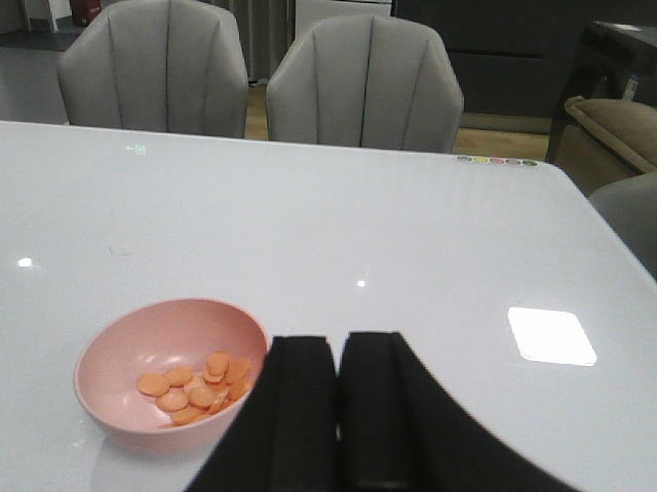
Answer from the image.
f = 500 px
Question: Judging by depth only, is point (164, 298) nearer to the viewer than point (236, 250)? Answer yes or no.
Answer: yes

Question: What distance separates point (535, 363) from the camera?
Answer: 464 mm

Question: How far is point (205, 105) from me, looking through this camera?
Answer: 1314 mm

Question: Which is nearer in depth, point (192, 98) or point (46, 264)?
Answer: point (46, 264)

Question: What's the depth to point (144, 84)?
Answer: 1334 mm

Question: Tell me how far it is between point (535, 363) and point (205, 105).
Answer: 1086 mm

